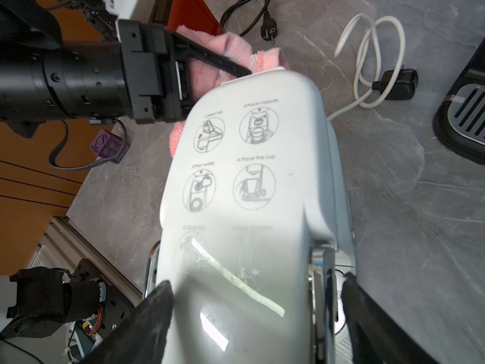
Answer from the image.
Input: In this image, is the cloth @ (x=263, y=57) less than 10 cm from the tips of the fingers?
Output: No.
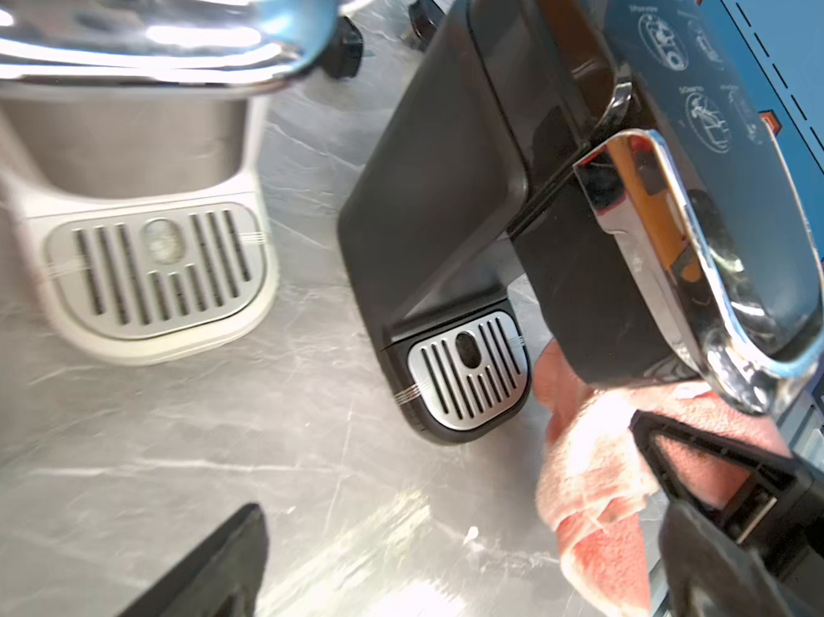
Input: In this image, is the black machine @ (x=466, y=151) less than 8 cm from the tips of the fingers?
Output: No.
